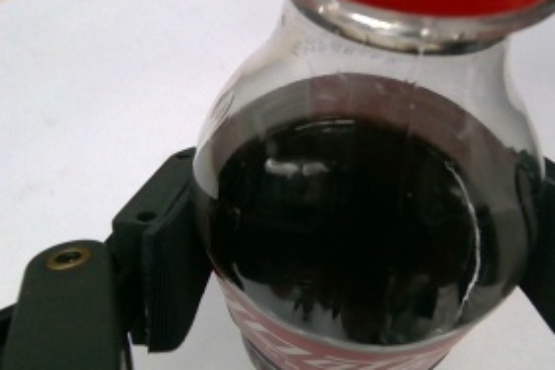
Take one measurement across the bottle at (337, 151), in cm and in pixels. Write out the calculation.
Physical span ~ 6.4 cm
Opposite edges: (203, 130), (540, 184)
Apparent span = sqrt((540 - 203)**2 + (184 - 130)**2) = 341 px
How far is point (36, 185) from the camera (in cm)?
23.1
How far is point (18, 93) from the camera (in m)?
0.270
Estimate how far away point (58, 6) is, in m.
0.329
